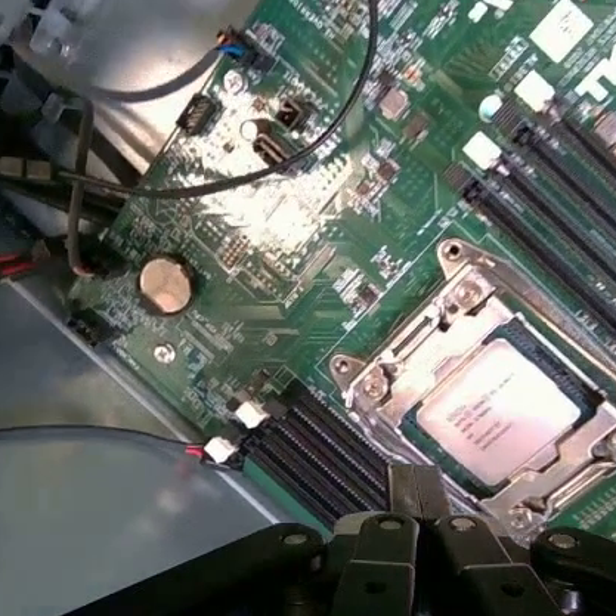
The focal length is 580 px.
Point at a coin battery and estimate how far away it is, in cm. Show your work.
Pixel: (166, 282)
Edge pixels: (165, 256), (165, 315)
Size in pixels = 315 - 256 = 59 px
Real size ≈ 2.2 cm
Depth = focal length · real size / size in pixels = 580 · 2.2 / 59 = 21.6 cm
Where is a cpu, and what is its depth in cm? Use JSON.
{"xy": [495, 412], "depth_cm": 19.2}
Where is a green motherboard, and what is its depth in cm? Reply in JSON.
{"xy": [341, 204], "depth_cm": 19.1}
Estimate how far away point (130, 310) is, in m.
0.221
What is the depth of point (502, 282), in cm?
18.4
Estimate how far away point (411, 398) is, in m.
0.197
